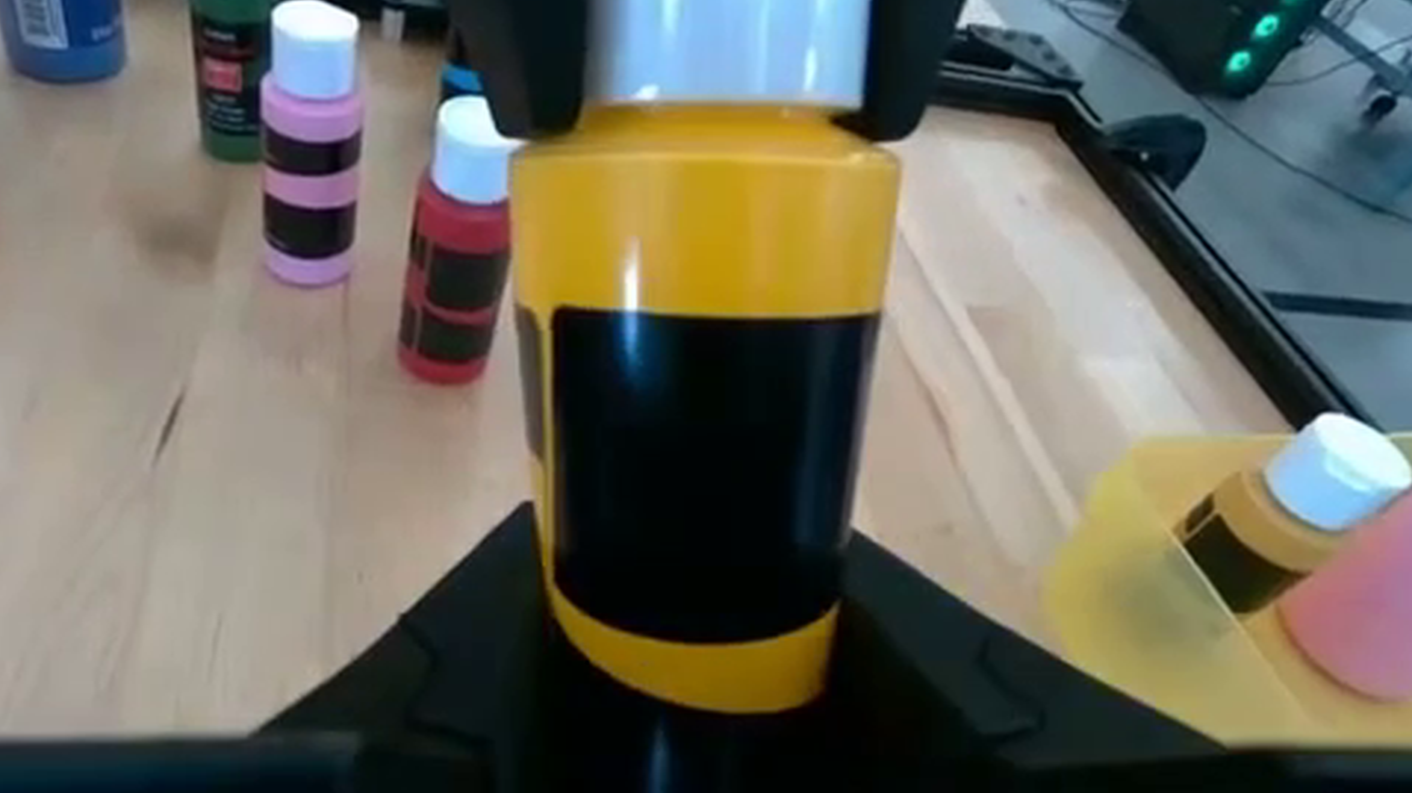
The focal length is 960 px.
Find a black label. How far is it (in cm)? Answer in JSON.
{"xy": [305, 231], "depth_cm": 34.3}
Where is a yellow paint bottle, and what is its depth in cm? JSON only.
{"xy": [703, 210], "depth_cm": 6.9}
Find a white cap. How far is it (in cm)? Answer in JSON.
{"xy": [1339, 473], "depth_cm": 26.2}
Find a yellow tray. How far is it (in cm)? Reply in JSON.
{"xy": [1151, 629], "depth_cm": 28.2}
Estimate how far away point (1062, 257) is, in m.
0.50
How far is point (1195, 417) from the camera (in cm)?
42.8
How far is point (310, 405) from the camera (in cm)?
32.3
